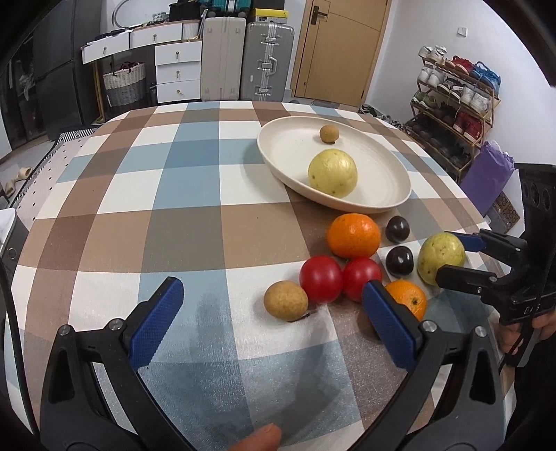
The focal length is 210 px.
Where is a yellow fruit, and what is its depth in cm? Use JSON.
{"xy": [333, 171], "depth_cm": 17.6}
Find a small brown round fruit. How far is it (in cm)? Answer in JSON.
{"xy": [286, 301], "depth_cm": 11.6}
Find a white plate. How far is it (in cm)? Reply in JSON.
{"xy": [288, 143], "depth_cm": 27.6}
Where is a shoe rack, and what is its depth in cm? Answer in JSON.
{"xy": [416, 136], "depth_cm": 130.3}
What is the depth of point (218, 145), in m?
0.262
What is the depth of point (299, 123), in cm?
29.6
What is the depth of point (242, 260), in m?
0.155
